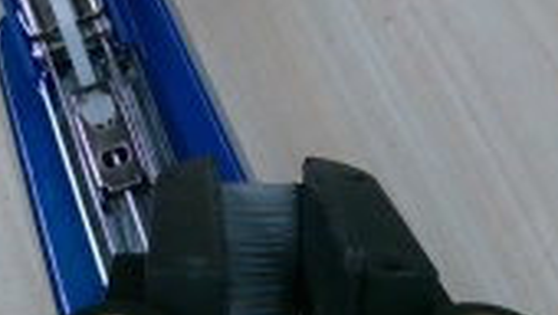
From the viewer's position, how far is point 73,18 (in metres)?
0.166

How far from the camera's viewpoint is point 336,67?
19.9cm

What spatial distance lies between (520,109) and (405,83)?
0.031 metres

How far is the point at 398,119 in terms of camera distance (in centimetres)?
19.6

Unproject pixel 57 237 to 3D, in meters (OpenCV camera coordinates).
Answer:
(-0.056, 0.020, 0.173)

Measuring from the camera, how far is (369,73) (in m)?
0.199

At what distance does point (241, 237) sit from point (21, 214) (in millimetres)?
106

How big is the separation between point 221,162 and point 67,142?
39 millimetres

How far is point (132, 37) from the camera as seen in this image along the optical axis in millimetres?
184

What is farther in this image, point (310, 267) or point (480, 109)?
point (480, 109)

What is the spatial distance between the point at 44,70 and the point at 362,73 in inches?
3.34

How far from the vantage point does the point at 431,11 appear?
0.669 ft

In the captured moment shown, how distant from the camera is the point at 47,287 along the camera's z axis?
0.594ft

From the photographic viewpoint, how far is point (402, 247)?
81 millimetres

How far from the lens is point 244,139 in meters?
0.193

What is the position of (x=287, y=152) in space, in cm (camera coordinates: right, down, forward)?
(0.2, -0.1, 19.2)

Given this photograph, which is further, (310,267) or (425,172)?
(425,172)

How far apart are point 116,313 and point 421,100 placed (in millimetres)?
141

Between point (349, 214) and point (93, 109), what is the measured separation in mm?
91

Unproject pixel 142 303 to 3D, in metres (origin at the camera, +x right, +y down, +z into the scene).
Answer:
(-0.014, 0.015, 0.073)
